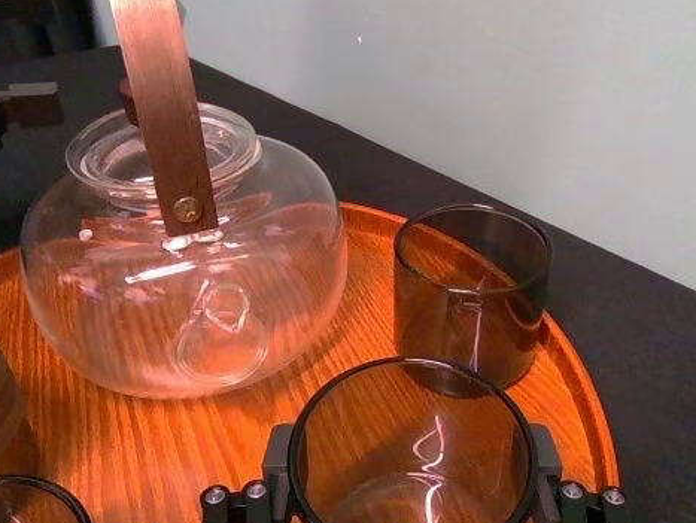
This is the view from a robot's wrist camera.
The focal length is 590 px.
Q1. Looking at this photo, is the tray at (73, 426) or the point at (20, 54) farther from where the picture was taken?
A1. the point at (20, 54)

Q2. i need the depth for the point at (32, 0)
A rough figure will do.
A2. 12 inches

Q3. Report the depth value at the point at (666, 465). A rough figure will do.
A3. 9 inches

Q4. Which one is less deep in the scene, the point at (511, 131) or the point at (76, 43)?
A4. the point at (511, 131)

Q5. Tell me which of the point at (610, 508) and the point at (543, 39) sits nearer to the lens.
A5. the point at (610, 508)

